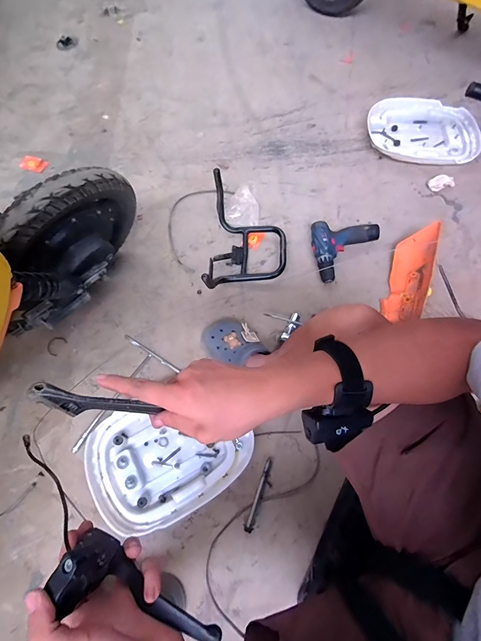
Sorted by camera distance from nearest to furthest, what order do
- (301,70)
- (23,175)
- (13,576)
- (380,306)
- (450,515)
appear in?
(450,515) < (13,576) < (380,306) < (23,175) < (301,70)

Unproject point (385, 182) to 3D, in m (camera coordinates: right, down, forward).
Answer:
(0.463, -0.441, 1.041)

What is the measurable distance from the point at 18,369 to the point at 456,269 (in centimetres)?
119.9

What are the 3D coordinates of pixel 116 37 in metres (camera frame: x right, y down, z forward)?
(-0.497, -1.138, 1.305)

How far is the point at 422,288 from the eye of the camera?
84.8cm

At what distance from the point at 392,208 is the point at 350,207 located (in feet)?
0.41

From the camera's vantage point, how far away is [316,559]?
63.1 centimetres

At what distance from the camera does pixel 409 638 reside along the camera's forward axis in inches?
14.13

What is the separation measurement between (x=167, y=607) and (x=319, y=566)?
1.437 ft

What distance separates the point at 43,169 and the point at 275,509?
121.1 cm

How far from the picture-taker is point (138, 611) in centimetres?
28.9

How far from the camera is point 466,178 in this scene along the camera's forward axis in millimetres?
1014

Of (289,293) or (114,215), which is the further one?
(289,293)

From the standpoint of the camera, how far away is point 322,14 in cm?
138.5

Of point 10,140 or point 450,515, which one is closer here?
point 450,515

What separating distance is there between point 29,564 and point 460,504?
2.563 feet

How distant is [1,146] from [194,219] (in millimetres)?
734

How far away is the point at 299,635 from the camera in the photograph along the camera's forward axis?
39.5cm

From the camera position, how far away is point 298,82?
1.20 m

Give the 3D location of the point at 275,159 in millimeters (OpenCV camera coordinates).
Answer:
(116, -530, 1072)

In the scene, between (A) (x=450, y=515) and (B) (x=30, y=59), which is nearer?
(A) (x=450, y=515)

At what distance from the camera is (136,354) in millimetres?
833

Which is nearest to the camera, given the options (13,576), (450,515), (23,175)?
(450,515)
